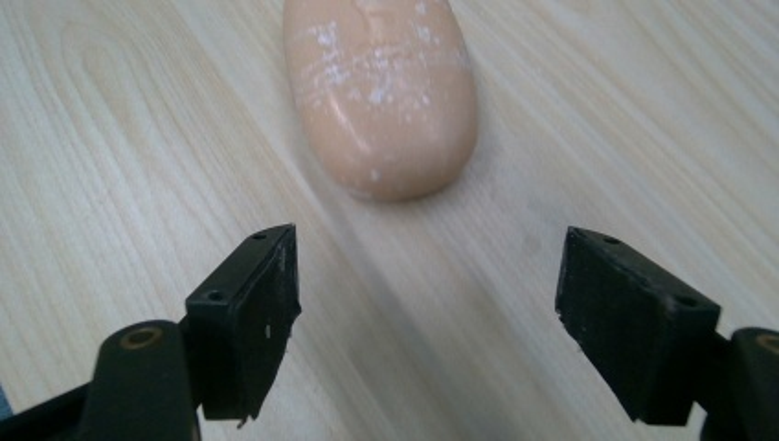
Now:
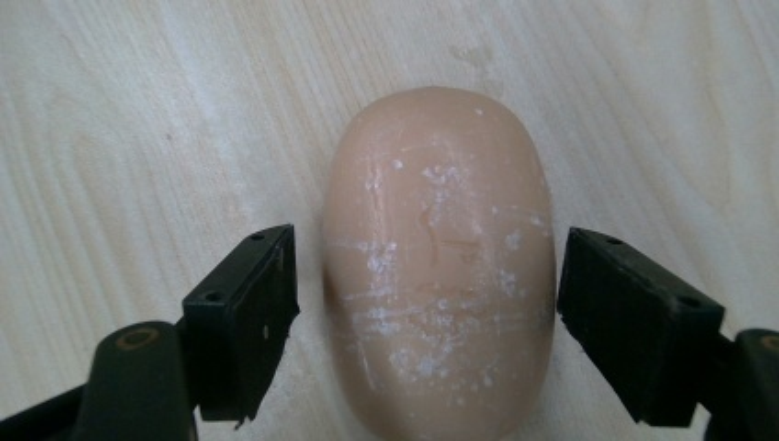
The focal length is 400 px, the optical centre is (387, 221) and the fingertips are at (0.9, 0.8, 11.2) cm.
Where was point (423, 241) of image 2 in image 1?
[355, 16]
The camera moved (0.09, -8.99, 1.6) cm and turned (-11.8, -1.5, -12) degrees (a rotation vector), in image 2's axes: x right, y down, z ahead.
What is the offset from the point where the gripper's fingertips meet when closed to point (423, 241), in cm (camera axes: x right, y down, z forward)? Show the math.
Match in image 1: (355, 16)
Lens distortion: small
Corrected for the turn = (355, 16) rotated by (11.8, 1.5, 12) degrees = (421, -103)
Shift in y = -103 - 241 = -344 px
Pixels from centre = -103 - 221 = -324 px
Depth = (focal length × move down - pixels from centre × move ahead) / shift = (400 × (-8.99) - (-324) × 1.6) / (-344) = (-3596 - (-518.4)) / (-344) = -3077.6 / (-344) = 8.9 cm
Right of the camera = (x - centre x) × depth / focal length = (423 - 387) × 8.9 / 400 = 0.8 cm
Down from the camera = (y - centre y) × depth / focal length = (241 - 221) × 8.9 / 400 = 0.4 cm
From the fingertips = (right, down, depth) - fingertips = (0.8, 0.4, 8.9) - (0.9, 0.8, 11.2) = (-0.1, -0.4, -2.3) cm
Would the fingertips close on that exact spot? maybe
